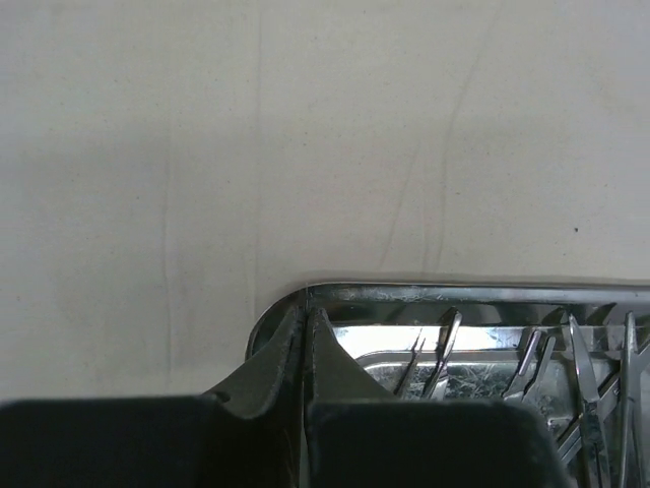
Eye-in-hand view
For this image, determine the depth of pixel (458,248).
a) 26.6cm
b) 17.3cm
b
What's the camera's distance to pixel (21,127)?
a) 22.5cm
b) 9.7cm
c) 34.4cm
d) 14.7cm
d
Is pixel (64,370) more distant from the camera than 7cm?
a) No
b) Yes
b
I want to know how far pixel (398,135) is from the camera.
a) 16.4cm
b) 30.2cm
a
Give the depth of pixel (460,254) relative to the camera.
a) 24.5cm
b) 17.3cm
b
Depth reading at pixel (231,378)?
a) 15.9cm
b) 30.0cm
c) 8.4cm
d) 4.4cm
c
Looking at this photo, what's the depth of pixel (593,170)?
a) 9.8cm
b) 31.9cm
c) 5.4cm
d) 17.7cm
d
From pixel (231,378), how far is pixel (593,170)?
a) 12.4cm
b) 17.9cm
b
